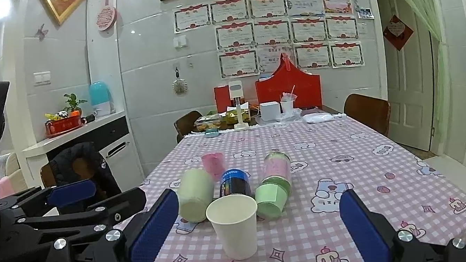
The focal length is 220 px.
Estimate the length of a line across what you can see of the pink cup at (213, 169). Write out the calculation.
True size: about 7.3 cm
Edge pixels: (212, 153), (215, 180)
Size in pixels = sqrt((215 - 212)^2 + (180 - 153)^2) = 27 px
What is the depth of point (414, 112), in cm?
199.3
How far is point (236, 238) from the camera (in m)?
0.27
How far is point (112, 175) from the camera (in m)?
1.01
